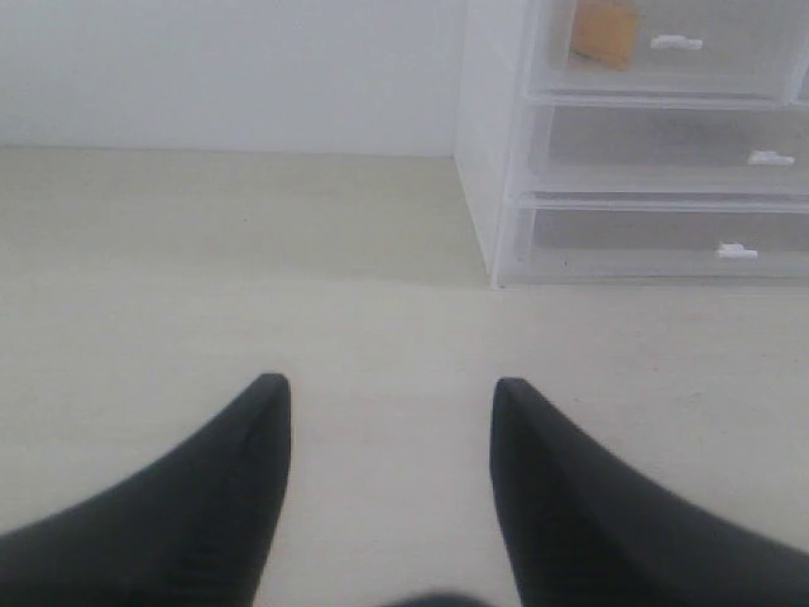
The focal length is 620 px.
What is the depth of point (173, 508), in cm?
6.7
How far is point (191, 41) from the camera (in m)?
0.608
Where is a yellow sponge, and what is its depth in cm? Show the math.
Pixel: (603, 30)
Edges: (573, 28), (635, 39)
Size in pixels = √((635 − 573)² + (39 − 28)²) = 63 px
Physical size ≈ 4.1 cm
Depth = focal length × physical size / size in pixels = 620 × 4.1 / 63 = 40.3 cm
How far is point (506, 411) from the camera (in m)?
0.108
